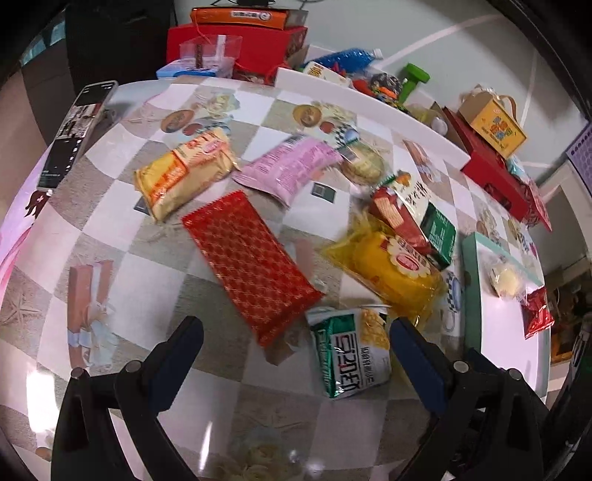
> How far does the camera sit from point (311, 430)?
About 12.4 centimetres.
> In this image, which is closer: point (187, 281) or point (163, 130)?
Point (187, 281), it seems.
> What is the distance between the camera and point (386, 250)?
Approximately 16.2 centimetres.
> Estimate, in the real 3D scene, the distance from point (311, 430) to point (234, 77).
62.4 centimetres
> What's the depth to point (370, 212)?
I'd estimate 20.8 centimetres.
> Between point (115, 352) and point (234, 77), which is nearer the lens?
The nearer one is point (115, 352).
